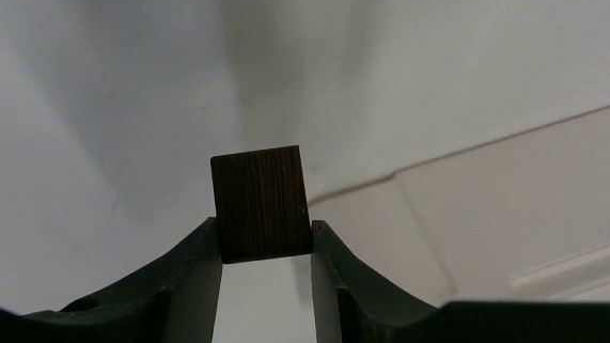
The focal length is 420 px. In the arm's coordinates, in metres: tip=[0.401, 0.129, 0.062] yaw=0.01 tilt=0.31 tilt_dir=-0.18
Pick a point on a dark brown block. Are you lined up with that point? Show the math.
Dark brown block: pixel (260, 199)
Where the gripper would land: (235, 131)
Gap right in the picture ≈ -0.001 m
Gap up in the picture ≈ 0.019 m (as if seen from straight overhead; perspective puts the point's pixel below the landing spot)
Picture right, in the arm's axes = (cos(yaw), sin(yaw)) = (cos(0.01), sin(0.01)) = (1.000, 0.010)
Picture up, in the arm's axes = (-sin(yaw), cos(yaw)) = (-0.010, 1.000)
Move = gap right · picture right + gap up · picture up = -0.001 · (1.000, 0.010) + 0.019 · (-0.010, 1.000) = (-0.001, 0.019) m
New position = tip + move = (0.401, 0.129) + (-0.001, 0.019) = (0.400, 0.148) m
Length of the move = √((-0.001)² + 0.019²) = 0.019 m
Lined up (within 0.02 m)? 0.019 < 0.02, so yes
